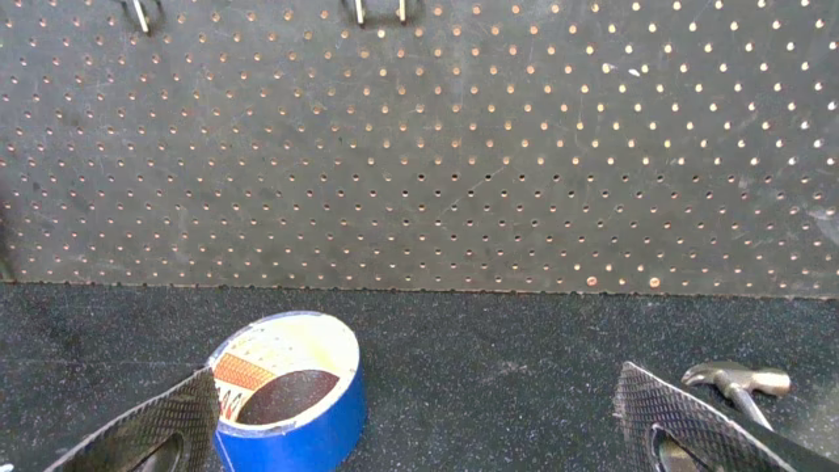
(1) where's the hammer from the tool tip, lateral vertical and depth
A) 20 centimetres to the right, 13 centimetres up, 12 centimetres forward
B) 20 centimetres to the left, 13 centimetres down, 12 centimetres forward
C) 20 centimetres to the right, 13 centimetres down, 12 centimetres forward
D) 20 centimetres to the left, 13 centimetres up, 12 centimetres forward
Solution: C
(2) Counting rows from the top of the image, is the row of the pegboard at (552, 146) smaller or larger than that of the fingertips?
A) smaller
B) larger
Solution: A
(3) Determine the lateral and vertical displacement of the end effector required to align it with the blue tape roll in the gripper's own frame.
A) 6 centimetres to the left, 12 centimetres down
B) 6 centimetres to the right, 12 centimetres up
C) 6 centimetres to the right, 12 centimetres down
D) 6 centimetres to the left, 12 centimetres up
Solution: A
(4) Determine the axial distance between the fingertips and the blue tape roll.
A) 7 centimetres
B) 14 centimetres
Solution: A
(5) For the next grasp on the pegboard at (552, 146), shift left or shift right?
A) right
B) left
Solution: A
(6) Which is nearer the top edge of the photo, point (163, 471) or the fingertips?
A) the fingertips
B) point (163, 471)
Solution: A
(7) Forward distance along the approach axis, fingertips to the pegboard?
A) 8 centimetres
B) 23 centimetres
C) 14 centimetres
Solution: B
